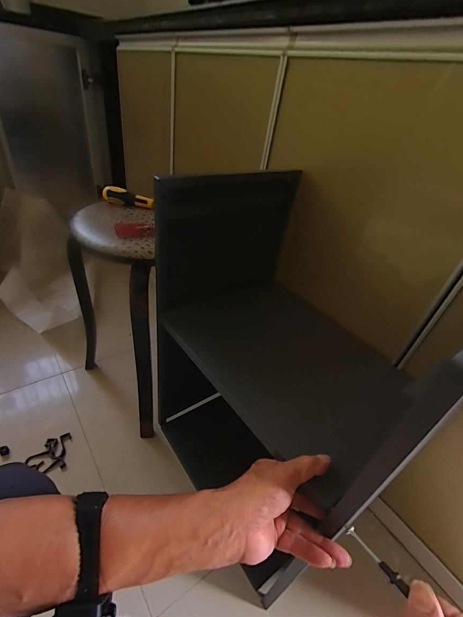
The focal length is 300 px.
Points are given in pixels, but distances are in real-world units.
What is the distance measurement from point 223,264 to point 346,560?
0.451 metres

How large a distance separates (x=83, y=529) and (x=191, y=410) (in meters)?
0.527

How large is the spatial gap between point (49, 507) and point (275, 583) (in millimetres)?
467

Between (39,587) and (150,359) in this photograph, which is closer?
(39,587)

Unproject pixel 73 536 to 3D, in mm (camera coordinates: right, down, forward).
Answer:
(-129, 186, 226)

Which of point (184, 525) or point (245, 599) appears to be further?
point (245, 599)

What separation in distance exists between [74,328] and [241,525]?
0.951 meters

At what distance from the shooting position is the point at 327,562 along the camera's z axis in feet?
0.918

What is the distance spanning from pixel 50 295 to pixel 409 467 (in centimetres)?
130.5

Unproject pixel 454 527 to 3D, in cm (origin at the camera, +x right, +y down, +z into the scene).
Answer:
(54.3, 53.8, 73.7)

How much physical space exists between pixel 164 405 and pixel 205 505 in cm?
47.1

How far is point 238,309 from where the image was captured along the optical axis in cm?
63.8

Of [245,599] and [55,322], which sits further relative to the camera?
[55,322]

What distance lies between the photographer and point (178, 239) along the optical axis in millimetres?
469

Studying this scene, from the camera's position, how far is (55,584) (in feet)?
0.698

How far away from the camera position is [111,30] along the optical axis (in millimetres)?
975

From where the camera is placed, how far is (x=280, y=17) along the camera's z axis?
49.0 cm

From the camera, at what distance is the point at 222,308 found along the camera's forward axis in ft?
2.035

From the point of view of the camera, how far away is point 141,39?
84.8 centimetres

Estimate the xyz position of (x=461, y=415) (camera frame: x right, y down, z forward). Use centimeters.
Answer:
(64.0, 30.0, 86.1)

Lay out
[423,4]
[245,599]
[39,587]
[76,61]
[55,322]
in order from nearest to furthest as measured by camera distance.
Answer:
[39,587] → [423,4] → [245,599] → [55,322] → [76,61]

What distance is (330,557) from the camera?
11.12 inches

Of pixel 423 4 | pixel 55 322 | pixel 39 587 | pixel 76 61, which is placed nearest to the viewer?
pixel 39 587
